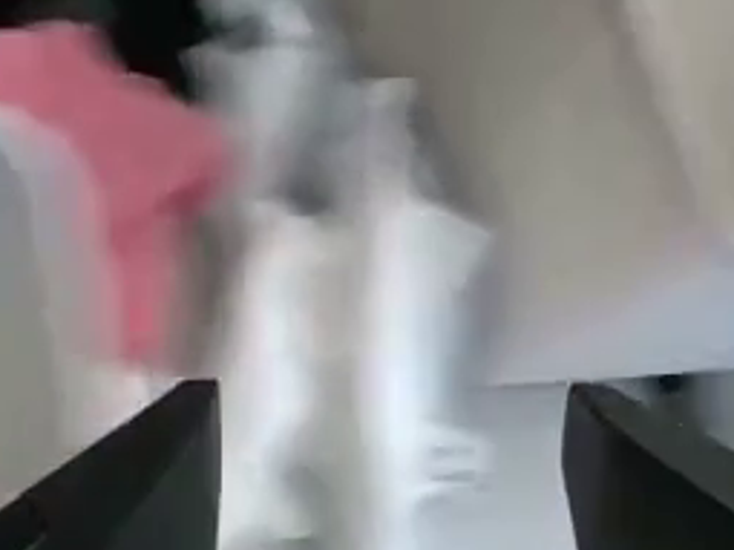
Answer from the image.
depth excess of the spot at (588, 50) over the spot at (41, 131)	67 millimeters
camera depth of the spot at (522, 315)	467 millimeters
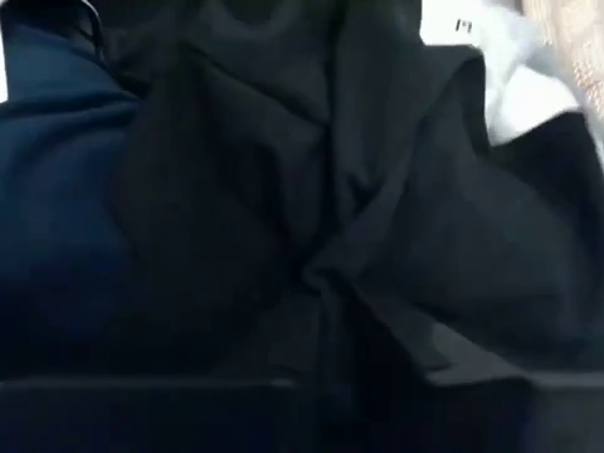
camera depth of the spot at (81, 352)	85 millimeters
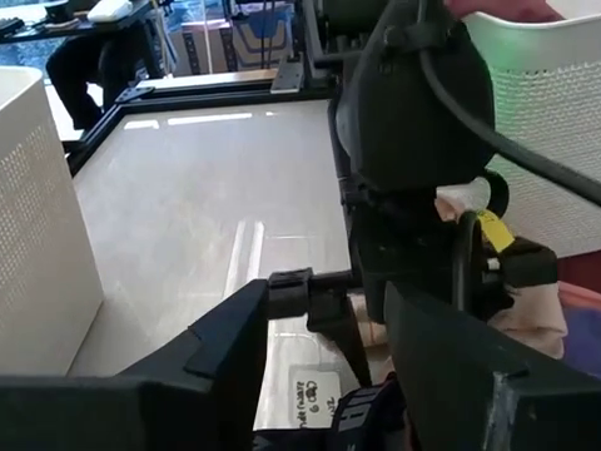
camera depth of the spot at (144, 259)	429 millimeters
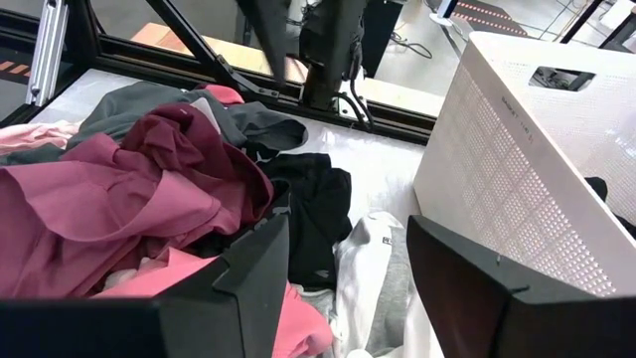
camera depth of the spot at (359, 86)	574 millimeters
